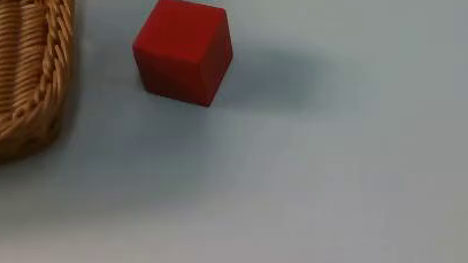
- the cube how wide
I need it in inches.
= 2.8
- Give me the depth of the cube. I need it in inches.
= 18.0
